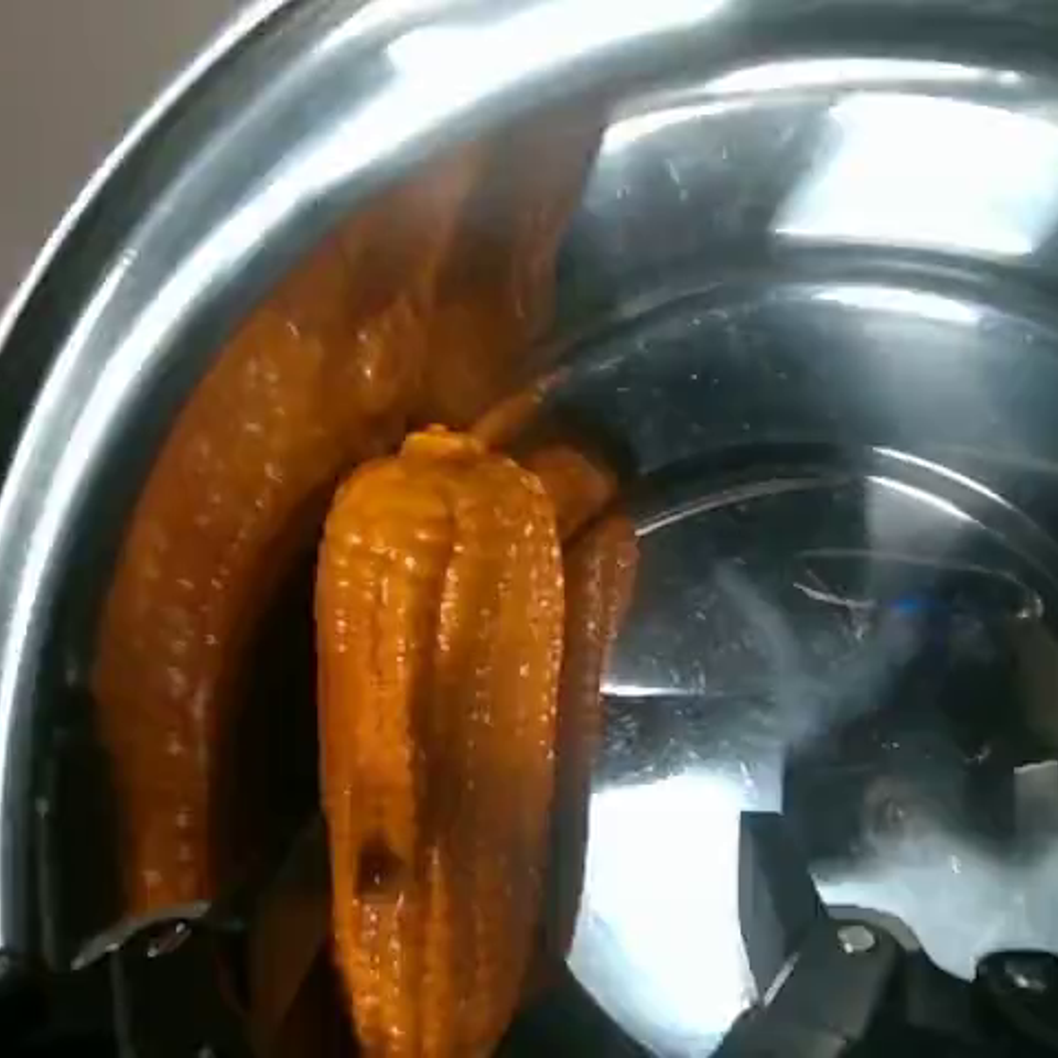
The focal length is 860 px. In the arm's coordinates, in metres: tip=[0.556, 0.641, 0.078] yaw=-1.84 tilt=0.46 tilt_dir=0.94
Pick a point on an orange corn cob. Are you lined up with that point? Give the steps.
Orange corn cob: pixel (441, 563)
Where the gripper would land: (538, 831)
Error right in the image ≈ 0.003 m
Error up in the image ≈ 0.049 m
Image right, in the arm's axes = (cos(yaw), sin(yaw)) = (cos(-1.84), sin(-1.84)) = (-0.266, -0.964)
Image up, in the arm's axes = (-sin(yaw), cos(yaw)) = (0.964, -0.266)
Move = error right · image right + error up · image up = 0.003 · (-0.266, -0.964) + 0.049 · (0.964, -0.266) = (0.046, -0.016) m
Goal = tip + move = (0.556, 0.641) + (0.046, -0.016) = (0.602, 0.625) m
Length of the move = √(0.046² + (-0.016)²) = 0.049 m
Lined up (within 0.02 m)? 0.049 ≥ 0.02, so no
